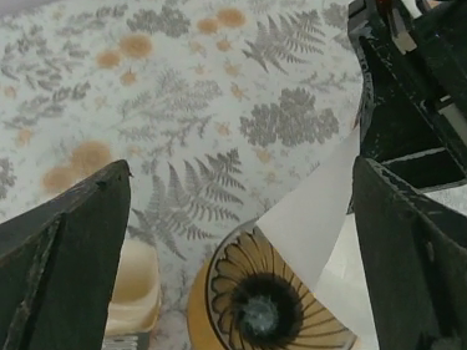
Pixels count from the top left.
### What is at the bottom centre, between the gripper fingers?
It is a round, yellowish-brown object with a dark, ribbed hollow inside, perhaps a bowl or cup.

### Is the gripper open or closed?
Open

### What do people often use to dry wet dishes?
A dish towel

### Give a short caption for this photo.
A gripper reaches over a table with a floral cloth, near a round ribbed object and a white sheet.

### Sideways, where's the point at pixel (x=319, y=209) compared to the fingertips? No need to be exact. Don't use digits.
Four centimetres to the right.

